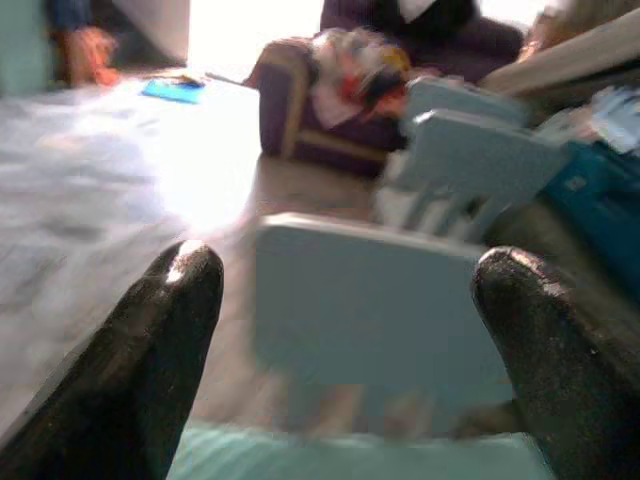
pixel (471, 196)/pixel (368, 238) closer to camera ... Pixel (368, 238).
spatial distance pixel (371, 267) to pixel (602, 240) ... 77.4 cm.
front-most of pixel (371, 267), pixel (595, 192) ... Pixel (371, 267).
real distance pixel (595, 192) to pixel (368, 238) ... 84.9 cm.
